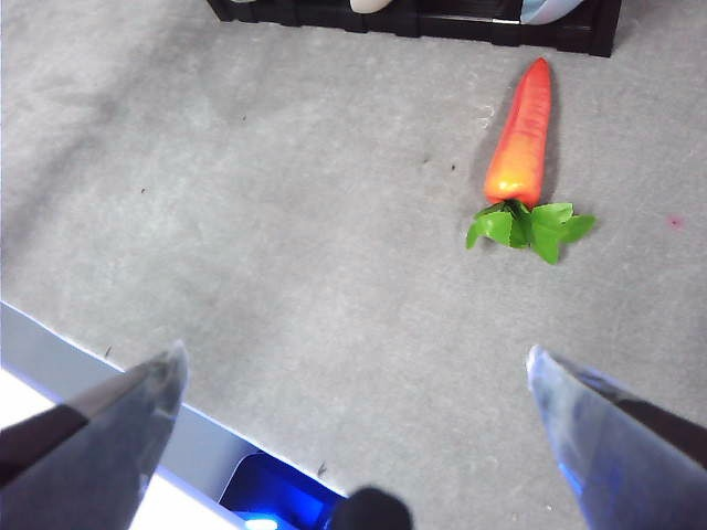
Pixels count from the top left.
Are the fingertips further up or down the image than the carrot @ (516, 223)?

The fingertips are further down in the image.

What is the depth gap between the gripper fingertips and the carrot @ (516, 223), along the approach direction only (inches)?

Approx. 8.1 in.

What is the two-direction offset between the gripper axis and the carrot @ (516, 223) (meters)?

It's 0.104 m right and 0.023 m down in the gripper's frame.

